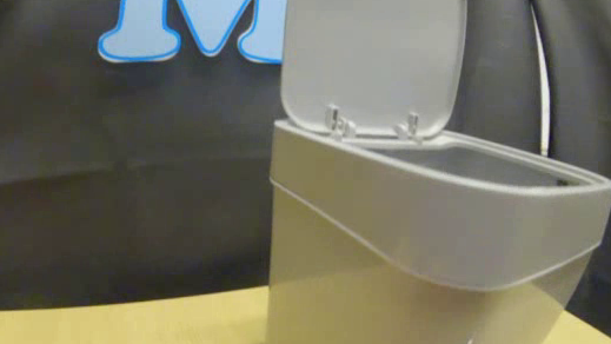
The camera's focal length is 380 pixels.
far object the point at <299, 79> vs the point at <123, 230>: point at <123, 230>
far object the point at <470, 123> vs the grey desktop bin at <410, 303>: point at <470, 123>
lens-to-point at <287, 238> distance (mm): 264
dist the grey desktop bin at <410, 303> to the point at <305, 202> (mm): 100
